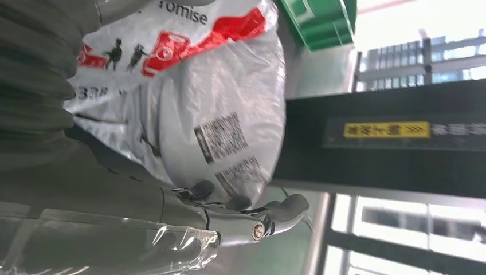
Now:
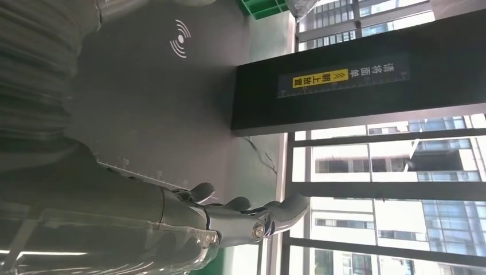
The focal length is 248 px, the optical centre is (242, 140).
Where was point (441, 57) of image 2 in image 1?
out of view
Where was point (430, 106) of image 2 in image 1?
out of view
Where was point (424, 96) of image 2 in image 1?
out of view
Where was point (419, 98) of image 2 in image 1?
out of view
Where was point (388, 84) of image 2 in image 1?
out of view
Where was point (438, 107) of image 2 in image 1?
out of view
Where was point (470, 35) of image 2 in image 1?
out of view
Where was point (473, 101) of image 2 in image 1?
out of view
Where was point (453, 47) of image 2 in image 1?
out of view
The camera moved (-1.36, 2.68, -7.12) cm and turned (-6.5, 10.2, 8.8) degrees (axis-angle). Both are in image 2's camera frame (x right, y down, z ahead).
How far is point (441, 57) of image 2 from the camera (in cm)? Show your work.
In image 1: out of view, so can't triangulate
Depth by eye: about 27.5 cm
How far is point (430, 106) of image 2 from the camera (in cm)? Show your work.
In image 1: out of view, so can't triangulate
Depth by eye: about 26.5 cm
